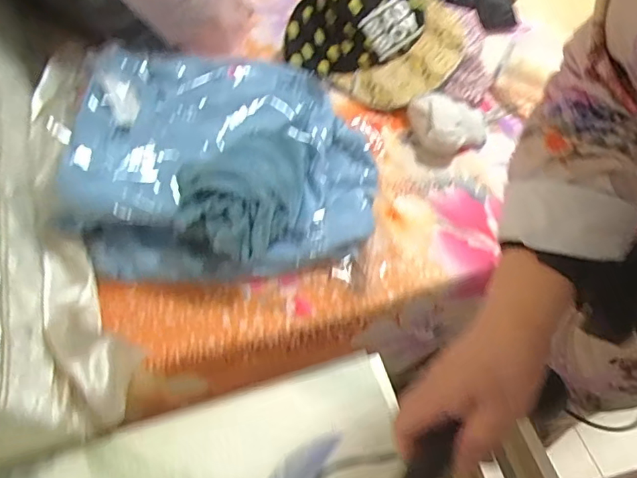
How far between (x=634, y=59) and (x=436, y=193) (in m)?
0.381

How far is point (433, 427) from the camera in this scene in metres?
0.337

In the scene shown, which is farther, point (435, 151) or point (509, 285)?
point (435, 151)

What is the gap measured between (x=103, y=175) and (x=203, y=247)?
0.129m

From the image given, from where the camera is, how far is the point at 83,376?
1.599 feet

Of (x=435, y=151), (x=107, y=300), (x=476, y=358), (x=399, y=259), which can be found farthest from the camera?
(x=435, y=151)

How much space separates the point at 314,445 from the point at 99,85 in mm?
477

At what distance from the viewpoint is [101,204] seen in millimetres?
524

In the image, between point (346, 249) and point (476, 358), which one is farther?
point (346, 249)

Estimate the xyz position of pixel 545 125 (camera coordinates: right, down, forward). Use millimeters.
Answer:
(150, -75, 342)

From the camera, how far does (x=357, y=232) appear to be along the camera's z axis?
59.6 cm

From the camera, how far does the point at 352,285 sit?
0.575m

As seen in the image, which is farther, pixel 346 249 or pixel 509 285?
pixel 346 249

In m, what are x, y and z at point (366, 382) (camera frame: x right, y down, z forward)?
(0.053, 0.156, 0.564)

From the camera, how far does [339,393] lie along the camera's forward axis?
558mm

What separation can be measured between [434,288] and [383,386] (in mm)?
127

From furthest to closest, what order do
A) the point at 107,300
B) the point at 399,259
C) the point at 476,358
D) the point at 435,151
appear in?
the point at 435,151
the point at 399,259
the point at 107,300
the point at 476,358

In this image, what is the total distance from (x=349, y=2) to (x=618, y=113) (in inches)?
19.92

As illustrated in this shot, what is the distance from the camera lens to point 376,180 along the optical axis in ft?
2.130

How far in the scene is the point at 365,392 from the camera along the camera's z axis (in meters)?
0.559

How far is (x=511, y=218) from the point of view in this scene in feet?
1.133

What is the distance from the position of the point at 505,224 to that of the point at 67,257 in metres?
0.428

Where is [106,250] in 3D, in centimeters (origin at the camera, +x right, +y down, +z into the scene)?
(-22.9, 1.3, 56.0)
